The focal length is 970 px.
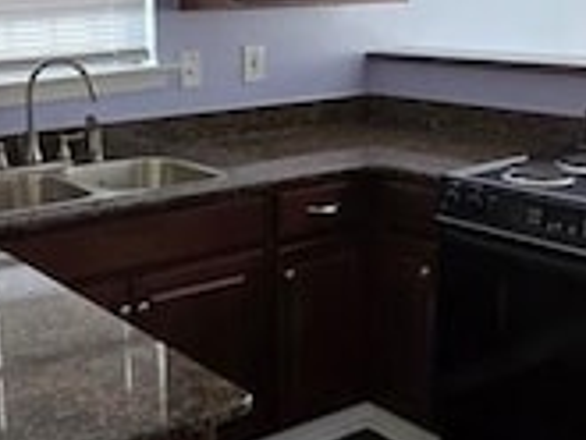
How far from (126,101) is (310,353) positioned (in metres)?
0.99

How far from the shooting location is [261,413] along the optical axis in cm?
281

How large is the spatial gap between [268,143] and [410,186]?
2.05 feet

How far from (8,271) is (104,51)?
1.40 m

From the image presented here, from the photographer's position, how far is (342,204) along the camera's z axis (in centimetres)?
286

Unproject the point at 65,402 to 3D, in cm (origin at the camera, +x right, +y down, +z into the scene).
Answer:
(-29, 23, 120)

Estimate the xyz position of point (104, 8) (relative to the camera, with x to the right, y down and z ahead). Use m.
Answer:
(-0.61, -0.67, 3.00)

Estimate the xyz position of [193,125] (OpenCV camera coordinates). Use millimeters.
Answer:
(-348, -320, 3235)

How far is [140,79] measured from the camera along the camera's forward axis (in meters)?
3.07

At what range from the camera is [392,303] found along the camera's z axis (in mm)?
2936

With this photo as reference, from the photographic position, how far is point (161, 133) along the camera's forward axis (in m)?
3.16

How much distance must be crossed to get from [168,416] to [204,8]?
2.11 metres

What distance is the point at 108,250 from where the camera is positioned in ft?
7.78

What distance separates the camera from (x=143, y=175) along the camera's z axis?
294 cm

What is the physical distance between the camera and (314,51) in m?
3.52

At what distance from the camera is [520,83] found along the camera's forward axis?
3132mm
